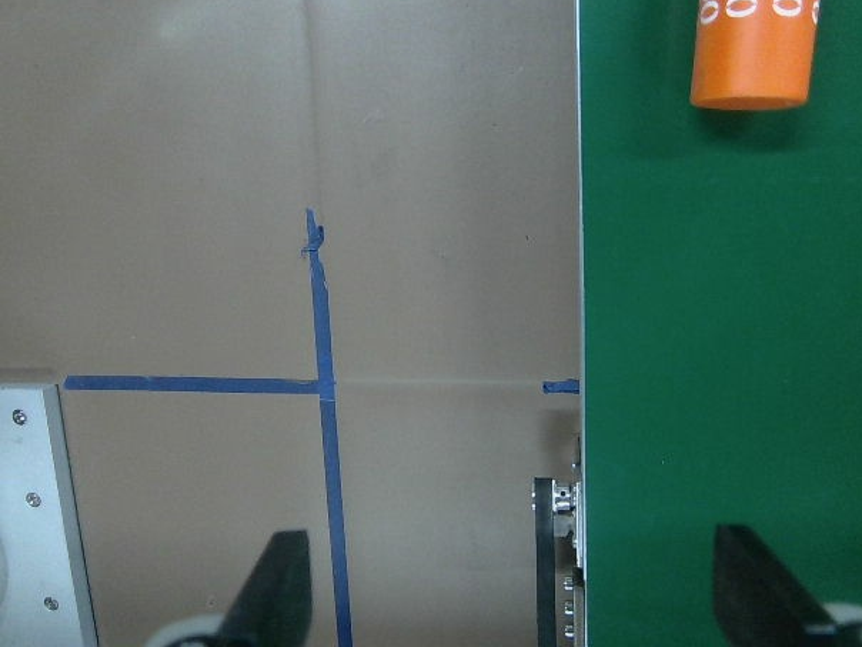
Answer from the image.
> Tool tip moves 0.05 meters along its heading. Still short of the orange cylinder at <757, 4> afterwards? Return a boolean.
true
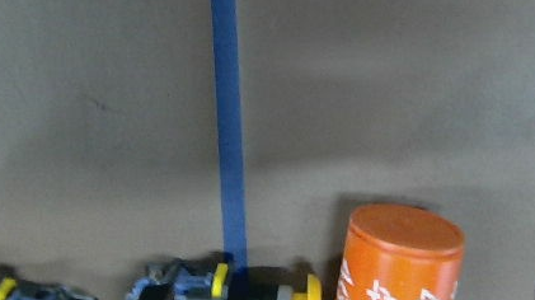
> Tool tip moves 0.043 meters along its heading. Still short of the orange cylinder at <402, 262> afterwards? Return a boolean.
true
